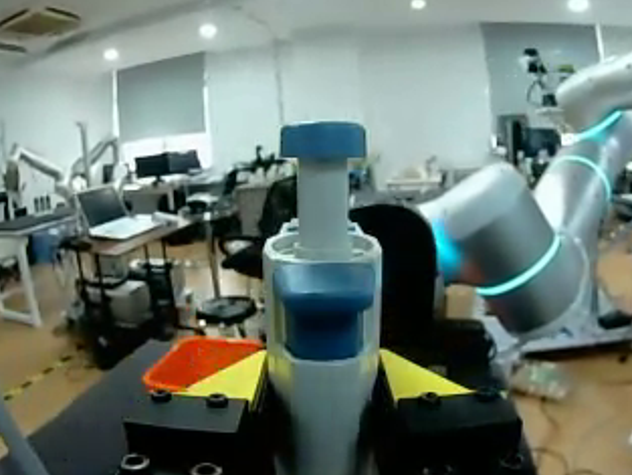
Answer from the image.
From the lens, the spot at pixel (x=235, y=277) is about 11.7 ft away.
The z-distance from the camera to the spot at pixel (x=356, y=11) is 13.5 ft.
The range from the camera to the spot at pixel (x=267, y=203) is 8.5 ft.
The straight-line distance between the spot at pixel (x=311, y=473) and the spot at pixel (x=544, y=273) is 1.1 ft.
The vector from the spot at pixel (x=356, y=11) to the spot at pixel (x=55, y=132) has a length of 13.7 ft.
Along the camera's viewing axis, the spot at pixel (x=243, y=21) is 13.7 ft out.
